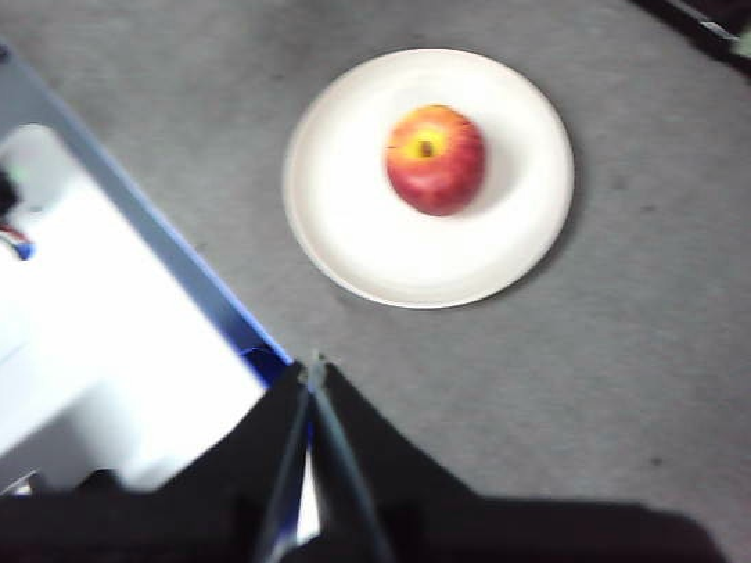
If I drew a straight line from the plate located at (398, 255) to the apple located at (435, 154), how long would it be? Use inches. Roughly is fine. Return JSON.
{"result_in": 3}
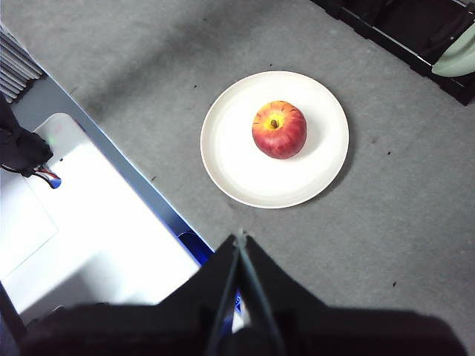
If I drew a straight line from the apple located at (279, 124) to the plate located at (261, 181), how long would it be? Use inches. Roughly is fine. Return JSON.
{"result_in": 3}
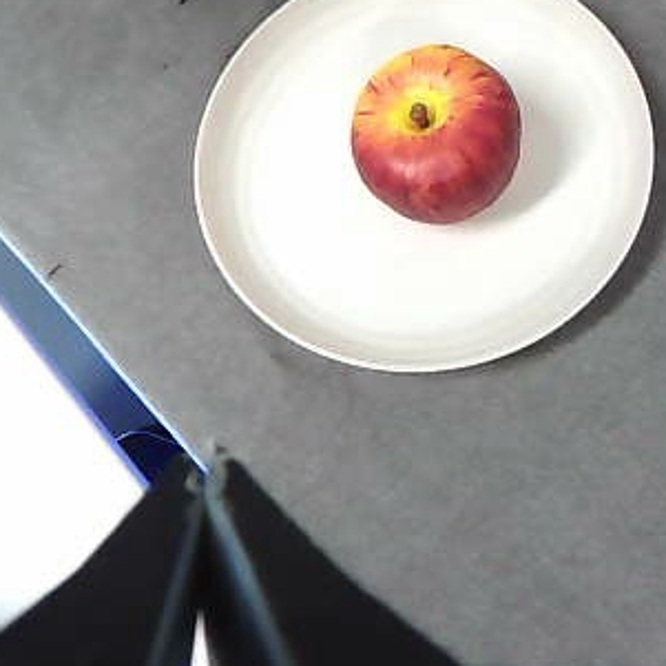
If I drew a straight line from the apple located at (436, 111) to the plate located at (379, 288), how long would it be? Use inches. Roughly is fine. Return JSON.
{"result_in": 3}
